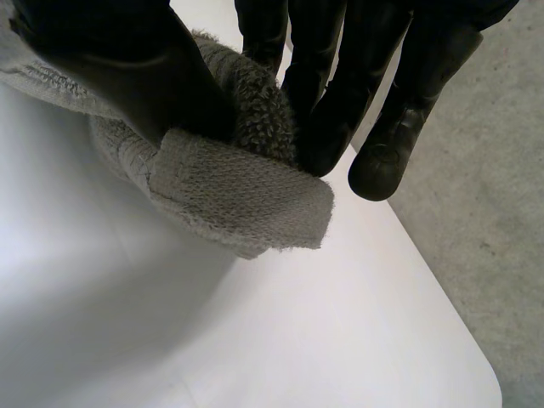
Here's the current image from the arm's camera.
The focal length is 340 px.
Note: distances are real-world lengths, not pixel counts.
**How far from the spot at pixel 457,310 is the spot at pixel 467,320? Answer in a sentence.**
The straight-line distance between the spot at pixel 467,320 and the spot at pixel 457,310 is 23 mm.

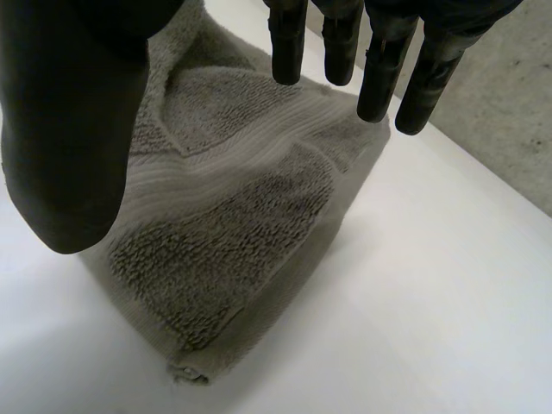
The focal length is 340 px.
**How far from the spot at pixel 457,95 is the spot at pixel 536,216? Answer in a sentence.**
The straight-line distance between the spot at pixel 536,216 and the spot at pixel 457,95 is 245 mm.

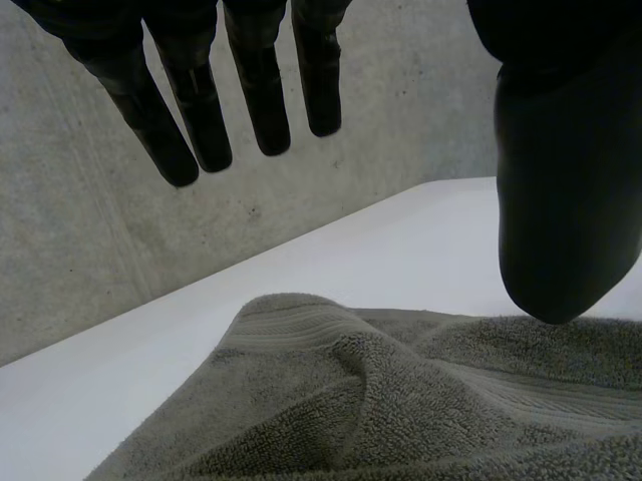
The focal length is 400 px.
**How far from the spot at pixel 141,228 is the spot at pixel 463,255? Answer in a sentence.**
The straight-line distance between the spot at pixel 463,255 and the spot at pixel 141,228 is 463 mm.

